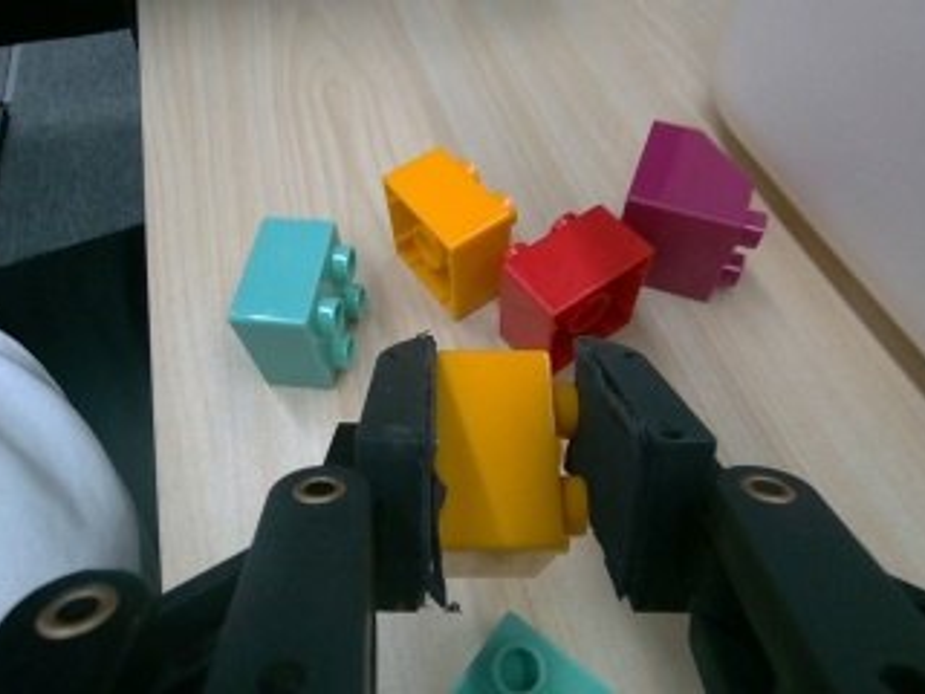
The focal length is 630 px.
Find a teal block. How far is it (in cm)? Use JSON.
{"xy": [299, 296], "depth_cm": 14.5}
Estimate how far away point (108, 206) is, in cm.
108.0
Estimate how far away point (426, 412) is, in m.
0.081
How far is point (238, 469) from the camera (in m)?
0.156
